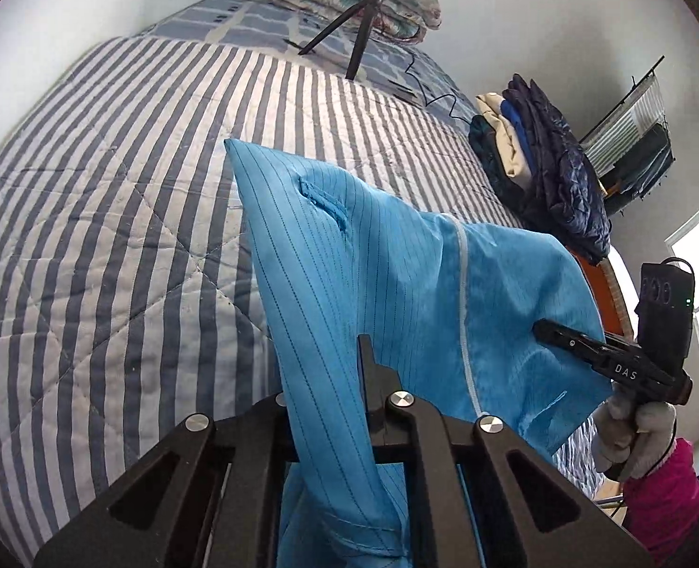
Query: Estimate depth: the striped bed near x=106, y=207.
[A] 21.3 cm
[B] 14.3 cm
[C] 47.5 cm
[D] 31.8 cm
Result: B
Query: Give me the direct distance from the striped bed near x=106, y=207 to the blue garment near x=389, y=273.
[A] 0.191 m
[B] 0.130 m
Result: A
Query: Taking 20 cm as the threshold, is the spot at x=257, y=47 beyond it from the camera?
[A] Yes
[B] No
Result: A
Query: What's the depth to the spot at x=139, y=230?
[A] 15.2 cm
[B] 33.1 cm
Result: A
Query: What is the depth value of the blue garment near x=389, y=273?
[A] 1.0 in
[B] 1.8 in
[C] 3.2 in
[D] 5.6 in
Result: D
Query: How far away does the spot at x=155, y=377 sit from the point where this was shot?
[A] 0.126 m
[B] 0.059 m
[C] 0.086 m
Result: A
